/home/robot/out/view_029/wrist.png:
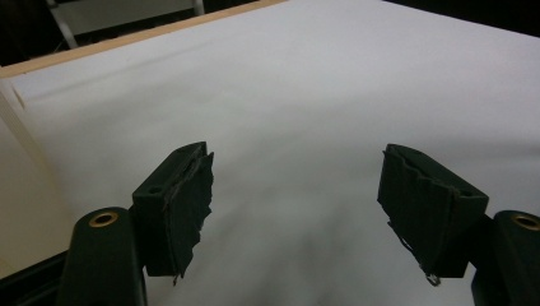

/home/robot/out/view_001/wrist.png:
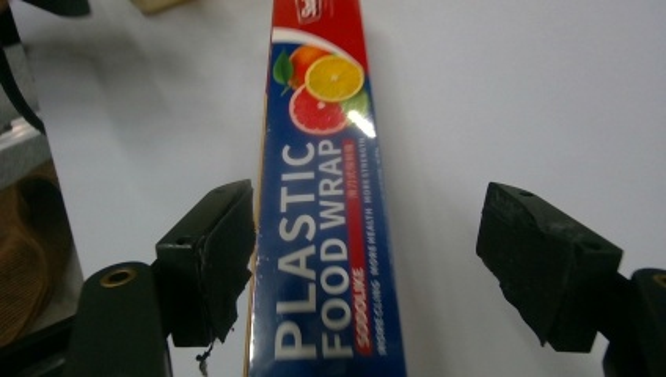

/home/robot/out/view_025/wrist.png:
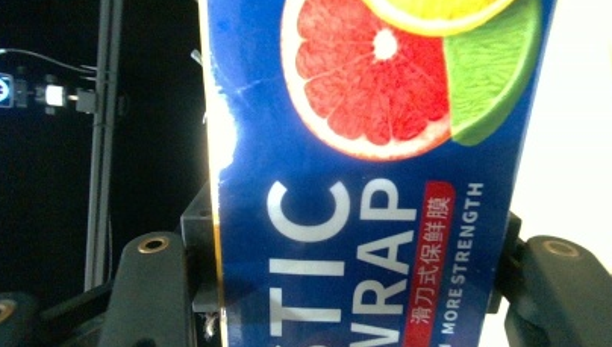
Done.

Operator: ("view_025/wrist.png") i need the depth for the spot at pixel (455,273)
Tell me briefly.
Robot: Around 2.8 inches.
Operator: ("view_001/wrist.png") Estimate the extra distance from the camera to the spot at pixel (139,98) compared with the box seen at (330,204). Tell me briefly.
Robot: Around 4.3 inches, I think.
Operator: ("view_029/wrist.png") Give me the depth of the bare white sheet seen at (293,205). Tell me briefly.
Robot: Roughly 8.0 inches.
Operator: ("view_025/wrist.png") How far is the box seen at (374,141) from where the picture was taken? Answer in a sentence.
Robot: I'd say 2.5 inches.
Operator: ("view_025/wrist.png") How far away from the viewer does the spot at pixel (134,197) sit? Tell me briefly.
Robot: Close to 32.4 inches.
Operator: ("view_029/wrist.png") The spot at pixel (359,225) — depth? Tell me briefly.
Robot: Estimated at 7.6 inches.
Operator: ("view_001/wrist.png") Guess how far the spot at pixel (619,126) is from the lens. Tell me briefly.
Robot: About 8.1 inches from the camera.
